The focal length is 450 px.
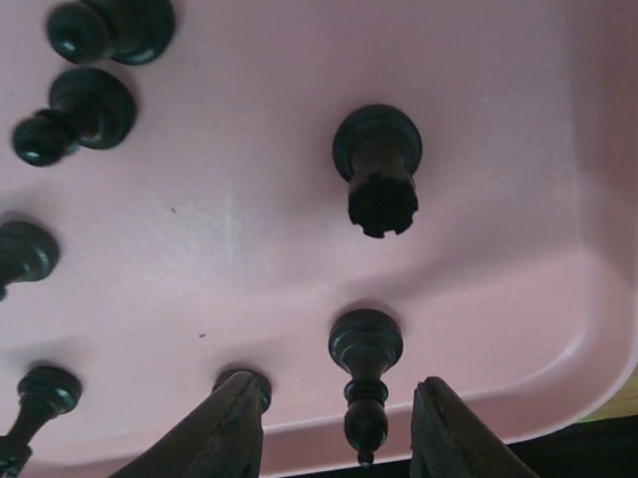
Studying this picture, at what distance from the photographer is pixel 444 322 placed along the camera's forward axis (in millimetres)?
116

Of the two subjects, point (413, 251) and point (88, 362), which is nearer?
point (413, 251)

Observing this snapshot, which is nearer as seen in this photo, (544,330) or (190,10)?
(190,10)

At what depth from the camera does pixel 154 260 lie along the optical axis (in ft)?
0.37

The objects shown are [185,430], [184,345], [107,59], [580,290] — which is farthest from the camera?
[184,345]

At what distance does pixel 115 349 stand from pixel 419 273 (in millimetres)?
89

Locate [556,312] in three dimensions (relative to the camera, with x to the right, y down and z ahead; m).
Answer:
(0.061, 0.019, 0.112)

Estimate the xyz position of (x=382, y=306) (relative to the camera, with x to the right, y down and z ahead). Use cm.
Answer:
(1.7, 1.7, 11.5)

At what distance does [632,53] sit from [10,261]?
131mm

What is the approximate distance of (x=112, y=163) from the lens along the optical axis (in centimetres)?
9.8

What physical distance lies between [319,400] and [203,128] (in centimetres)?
8.8

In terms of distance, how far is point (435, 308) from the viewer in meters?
0.11

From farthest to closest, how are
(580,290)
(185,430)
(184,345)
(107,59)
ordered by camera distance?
1. (184,345)
2. (580,290)
3. (107,59)
4. (185,430)

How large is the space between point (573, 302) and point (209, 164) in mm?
94

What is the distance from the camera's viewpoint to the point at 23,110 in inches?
3.66

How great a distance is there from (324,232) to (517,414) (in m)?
0.08

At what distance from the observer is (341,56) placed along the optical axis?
3.25 inches

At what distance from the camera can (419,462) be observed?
0.08 m

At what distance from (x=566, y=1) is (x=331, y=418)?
0.408ft

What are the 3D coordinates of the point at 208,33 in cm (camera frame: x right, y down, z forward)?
(-2.0, -3.8, 8.2)

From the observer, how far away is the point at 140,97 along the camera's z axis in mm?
90

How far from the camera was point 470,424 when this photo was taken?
67 millimetres
